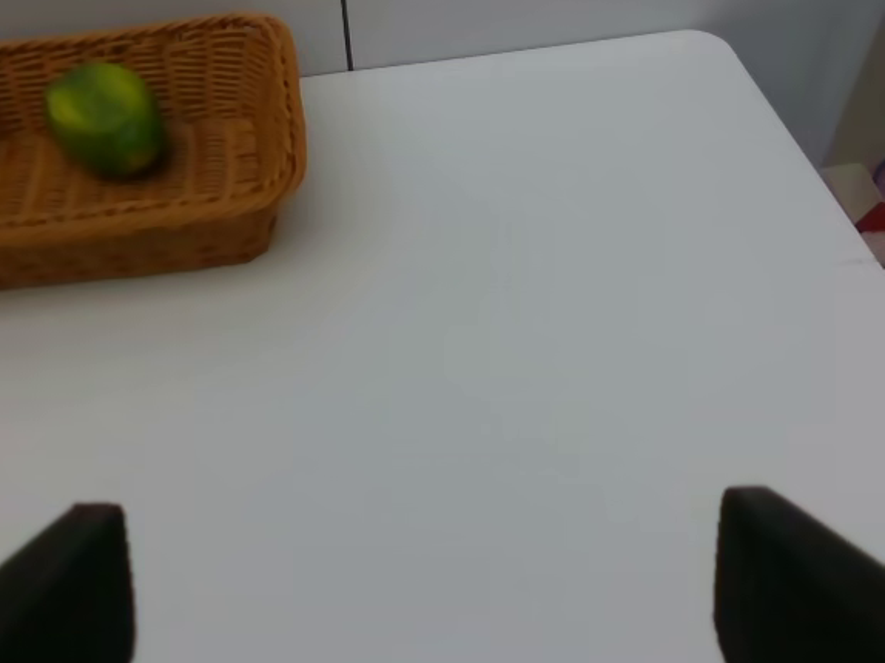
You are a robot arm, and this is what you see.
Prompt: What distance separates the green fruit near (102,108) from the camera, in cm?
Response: 54.8 centimetres

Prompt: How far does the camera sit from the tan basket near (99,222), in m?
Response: 0.474 metres

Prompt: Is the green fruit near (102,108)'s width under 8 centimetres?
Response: yep

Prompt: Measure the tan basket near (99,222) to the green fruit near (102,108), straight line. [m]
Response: 0.106 metres

